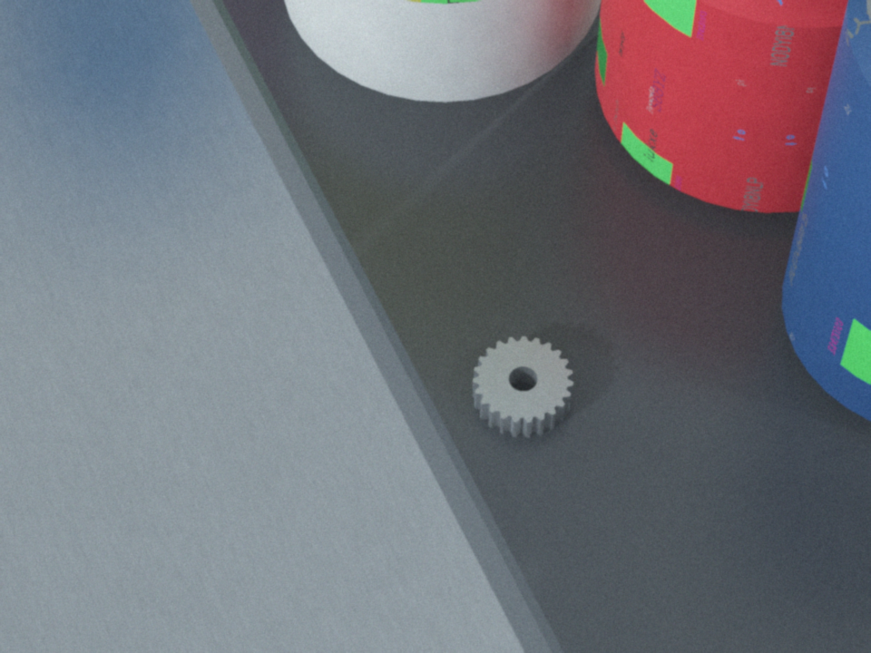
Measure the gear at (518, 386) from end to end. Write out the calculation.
Physical size ~ 2.4 cm
Endpoints: (472, 383), (572, 390)
Size in pixels = sqrt((572 - 472)**2 + (390 - 383)**2) = 100 px
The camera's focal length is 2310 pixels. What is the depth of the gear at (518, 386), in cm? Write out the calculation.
Distance = focal length * physical size / size in pixels = 2310 * 2.4 / 100 = 55.4 cm
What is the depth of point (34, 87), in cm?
145.6
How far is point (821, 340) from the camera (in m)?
0.542
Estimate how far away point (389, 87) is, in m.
0.606
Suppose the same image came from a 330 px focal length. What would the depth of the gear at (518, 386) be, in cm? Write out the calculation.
Distance = focal length * physical size / size in pixels = 330 * 2.4 / 100 = 7.9 cm
